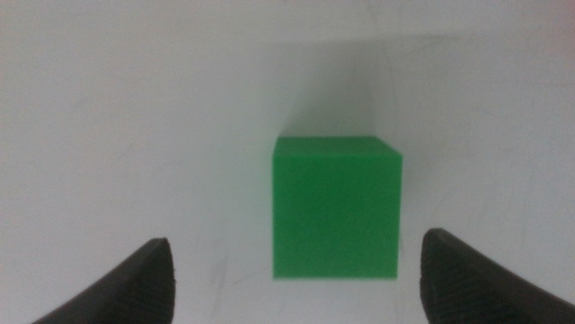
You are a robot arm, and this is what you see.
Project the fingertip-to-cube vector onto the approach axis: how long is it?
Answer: 3.7 cm.
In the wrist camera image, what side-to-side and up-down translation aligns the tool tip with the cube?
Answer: 1.4 cm right, 0.1 cm up.
